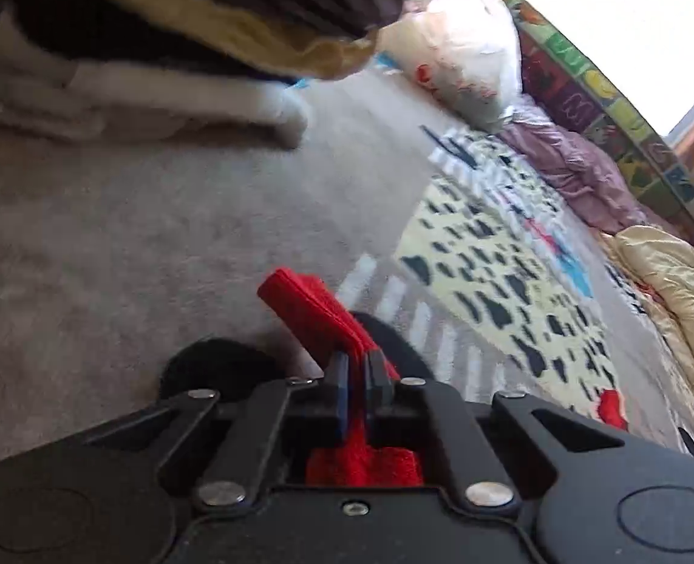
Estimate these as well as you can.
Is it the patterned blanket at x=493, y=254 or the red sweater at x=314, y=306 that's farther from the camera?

The patterned blanket.

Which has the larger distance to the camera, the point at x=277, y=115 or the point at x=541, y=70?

The point at x=541, y=70.

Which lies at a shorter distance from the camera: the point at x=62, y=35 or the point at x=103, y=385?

The point at x=103, y=385.

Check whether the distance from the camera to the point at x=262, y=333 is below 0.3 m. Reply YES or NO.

YES.

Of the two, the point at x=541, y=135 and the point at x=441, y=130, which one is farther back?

The point at x=541, y=135.

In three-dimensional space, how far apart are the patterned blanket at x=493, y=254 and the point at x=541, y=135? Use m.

0.861 m.

